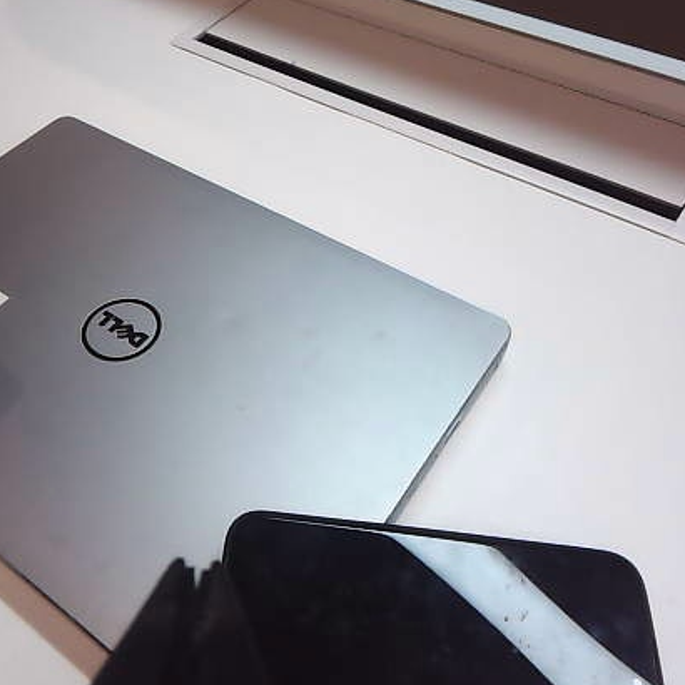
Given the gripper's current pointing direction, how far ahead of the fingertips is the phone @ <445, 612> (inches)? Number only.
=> 4.7
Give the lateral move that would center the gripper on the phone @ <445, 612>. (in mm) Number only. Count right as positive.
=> 71
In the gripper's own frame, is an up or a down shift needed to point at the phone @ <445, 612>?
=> down
